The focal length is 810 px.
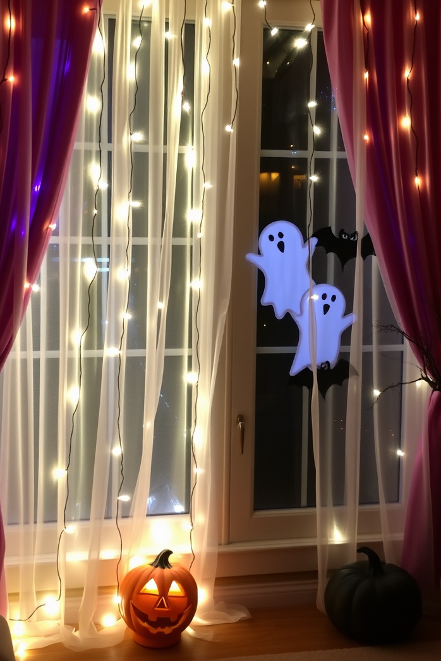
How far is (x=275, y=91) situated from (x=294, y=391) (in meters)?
1.22

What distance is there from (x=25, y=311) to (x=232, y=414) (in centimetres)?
94

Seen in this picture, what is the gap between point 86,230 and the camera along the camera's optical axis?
9.97 feet

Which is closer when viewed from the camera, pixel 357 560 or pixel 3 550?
pixel 3 550

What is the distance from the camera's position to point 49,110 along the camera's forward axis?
285 centimetres

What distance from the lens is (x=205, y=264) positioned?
3106 millimetres

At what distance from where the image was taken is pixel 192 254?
313 cm

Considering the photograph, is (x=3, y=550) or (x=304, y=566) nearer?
(x=3, y=550)

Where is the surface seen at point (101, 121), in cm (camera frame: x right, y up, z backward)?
(-44, 78, -300)

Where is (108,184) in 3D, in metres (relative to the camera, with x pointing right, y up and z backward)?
(-0.42, 0.55, -3.04)

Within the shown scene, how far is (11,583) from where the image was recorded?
308cm

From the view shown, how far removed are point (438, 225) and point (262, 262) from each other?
2.36ft

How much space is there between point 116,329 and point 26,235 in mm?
477

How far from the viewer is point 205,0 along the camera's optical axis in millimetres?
3017

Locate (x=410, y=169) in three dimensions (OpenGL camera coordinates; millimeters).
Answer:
(750, 635, -3204)

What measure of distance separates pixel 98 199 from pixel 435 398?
1.55 metres

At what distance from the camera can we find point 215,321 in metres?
3.12

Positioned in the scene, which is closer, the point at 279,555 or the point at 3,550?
the point at 3,550

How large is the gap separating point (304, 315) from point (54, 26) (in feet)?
4.78

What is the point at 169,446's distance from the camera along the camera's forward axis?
324cm

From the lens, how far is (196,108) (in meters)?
3.08
